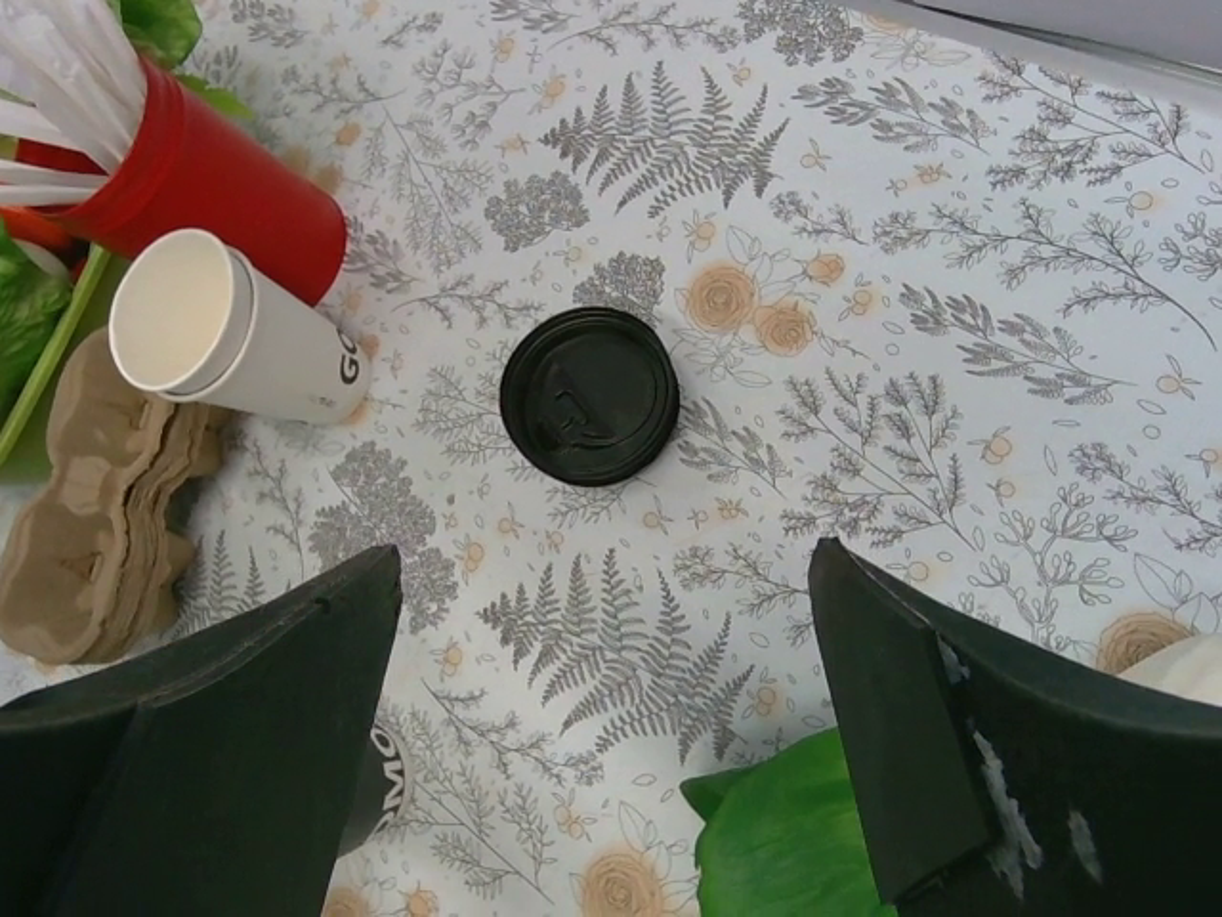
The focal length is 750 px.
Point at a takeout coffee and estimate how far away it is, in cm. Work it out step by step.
Location: (589, 396)
Opposite edges: (514, 442), (667, 351)
Size in pixels = √((667 - 514)² + (442 - 351)²) = 178 px
Real size ≈ 9.3 cm
Distance = focal length × real size / size in pixels = 750 × 9.3 / 178 = 39.2 cm
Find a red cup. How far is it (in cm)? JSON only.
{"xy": [230, 201], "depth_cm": 43.7}
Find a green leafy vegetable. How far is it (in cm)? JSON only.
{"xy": [802, 841], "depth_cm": 28.5}
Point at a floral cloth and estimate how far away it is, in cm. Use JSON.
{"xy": [955, 230], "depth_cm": 37.6}
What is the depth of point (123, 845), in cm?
6.6
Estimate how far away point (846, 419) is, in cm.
37.7
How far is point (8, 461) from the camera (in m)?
0.503
